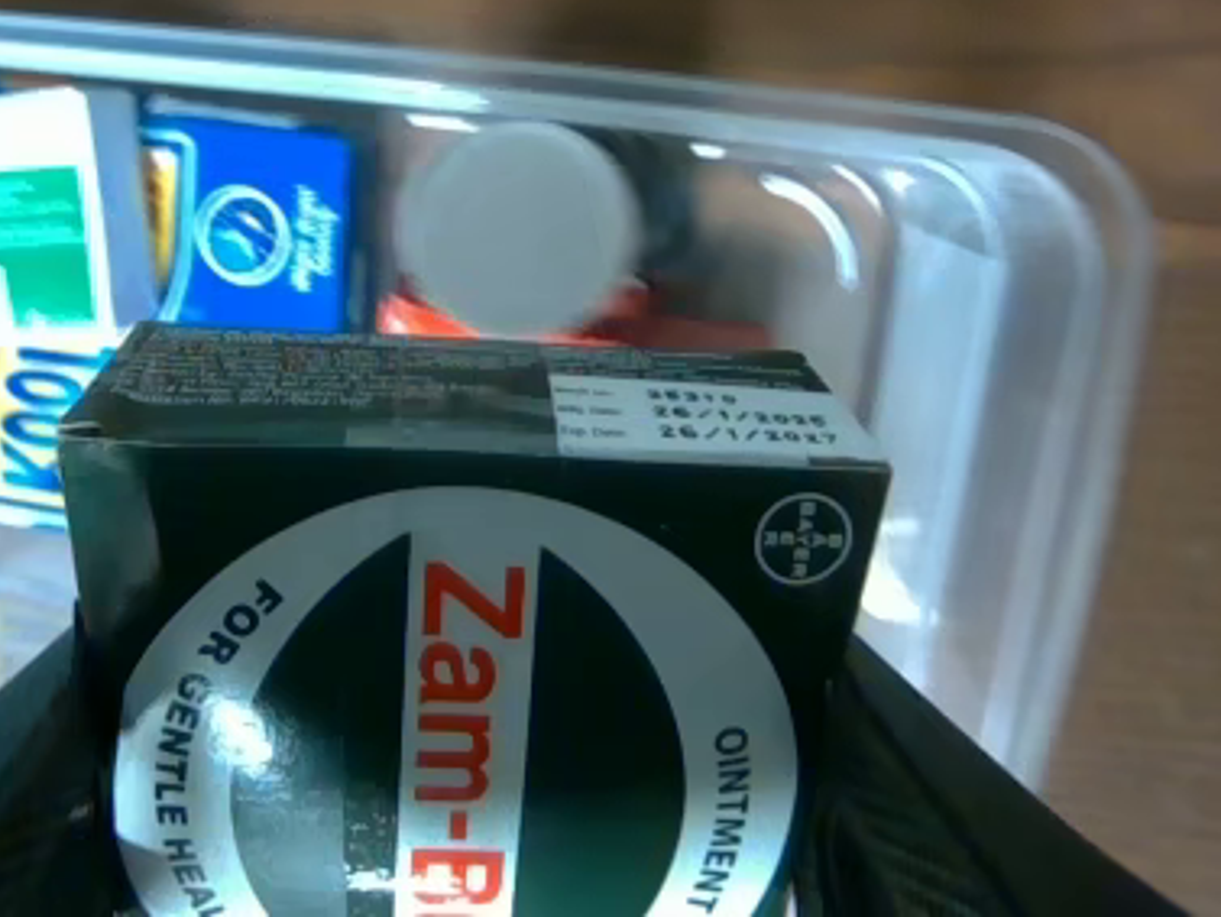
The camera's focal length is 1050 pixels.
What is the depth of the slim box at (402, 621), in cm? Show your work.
Real size ~ 5.6 cm
Edge pixels: (86, 617), (850, 628)
Apparent size = sqrt((850 - 86)**2 + (628 - 617)**2) = 764 px
Depth = focal length * real size / apparent size = 1050 * 5.6 / 764 = 7.7 cm
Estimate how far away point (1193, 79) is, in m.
0.225
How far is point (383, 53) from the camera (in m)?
0.252
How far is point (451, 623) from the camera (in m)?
0.077
